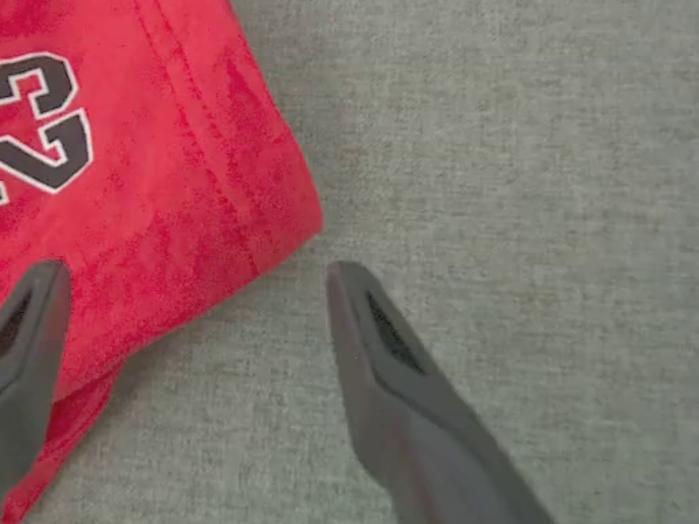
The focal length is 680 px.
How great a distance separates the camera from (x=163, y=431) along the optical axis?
140 millimetres

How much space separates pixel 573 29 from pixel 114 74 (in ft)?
0.34

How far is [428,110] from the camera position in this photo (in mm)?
156

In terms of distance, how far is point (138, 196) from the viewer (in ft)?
0.46

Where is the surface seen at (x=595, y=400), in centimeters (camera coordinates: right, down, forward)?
(4.6, 2.6, 14.3)

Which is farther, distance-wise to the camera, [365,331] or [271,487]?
[271,487]

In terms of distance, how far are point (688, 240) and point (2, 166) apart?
0.14m

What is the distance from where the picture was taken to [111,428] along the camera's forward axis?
0.14 meters

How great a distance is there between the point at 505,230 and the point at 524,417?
38mm

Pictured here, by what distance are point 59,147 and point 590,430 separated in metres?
0.12

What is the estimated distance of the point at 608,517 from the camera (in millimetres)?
138

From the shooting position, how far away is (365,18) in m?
0.16

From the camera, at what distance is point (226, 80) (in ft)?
0.48

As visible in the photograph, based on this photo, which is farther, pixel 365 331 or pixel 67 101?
pixel 67 101

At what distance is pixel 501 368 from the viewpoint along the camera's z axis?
0.472 ft

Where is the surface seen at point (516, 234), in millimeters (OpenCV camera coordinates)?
(33, -6, 150)

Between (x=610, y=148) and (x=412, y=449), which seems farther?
(x=610, y=148)

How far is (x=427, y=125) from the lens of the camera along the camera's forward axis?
156 mm

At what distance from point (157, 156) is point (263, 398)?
0.06m

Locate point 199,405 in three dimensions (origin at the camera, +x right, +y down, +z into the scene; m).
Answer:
(-0.032, 0.030, 0.141)
